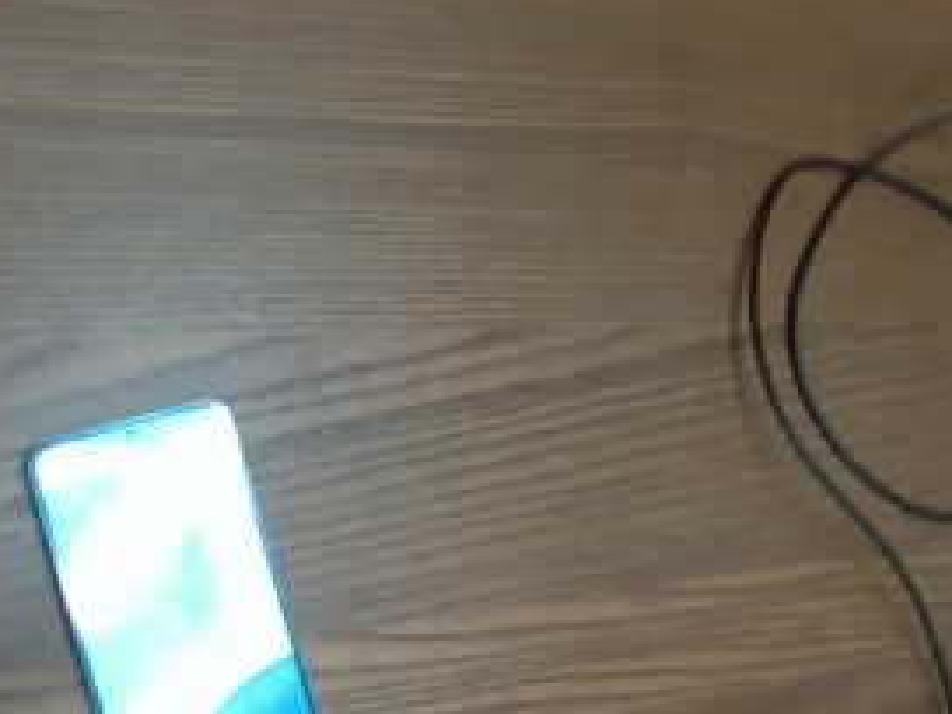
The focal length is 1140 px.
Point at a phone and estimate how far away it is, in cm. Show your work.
Pixel: (162, 561)
Edges: (83, 665), (282, 609)
Span in pixels = sqrt((282 - 83)^2 + (665 - 609)^2) = 207 px
Actual span: about 7.3 cm
Depth = focal length * actual span / span in pixels = 1140 * 7.3 / 207 = 40.2 cm
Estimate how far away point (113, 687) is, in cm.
40.2
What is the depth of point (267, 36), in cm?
48.3
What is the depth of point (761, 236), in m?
0.58
